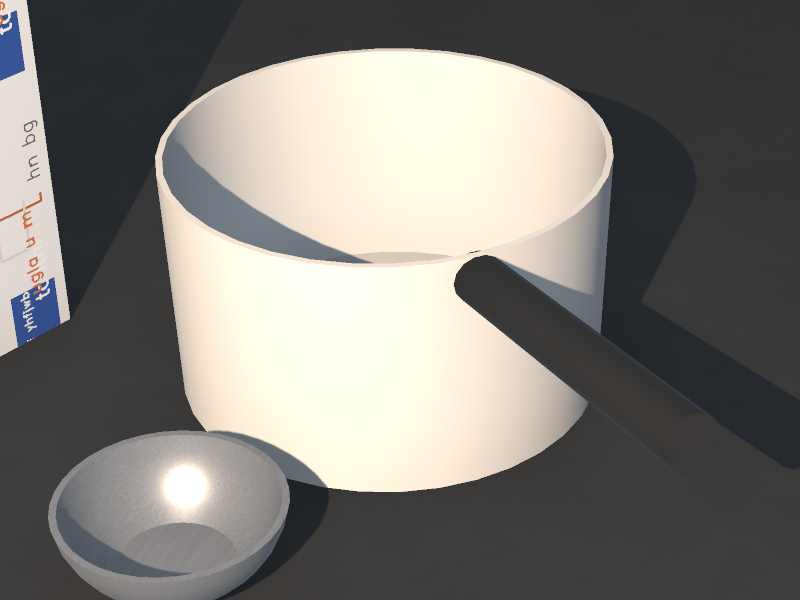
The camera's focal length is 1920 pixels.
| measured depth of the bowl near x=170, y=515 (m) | 0.802 |
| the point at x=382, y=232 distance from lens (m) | 0.974 |
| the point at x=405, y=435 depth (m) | 0.805 |
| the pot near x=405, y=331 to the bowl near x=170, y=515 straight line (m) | 0.128 |
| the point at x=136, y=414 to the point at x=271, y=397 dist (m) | 0.092 |
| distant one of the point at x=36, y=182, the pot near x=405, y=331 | point at x=36, y=182 |
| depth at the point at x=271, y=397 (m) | 0.809 |
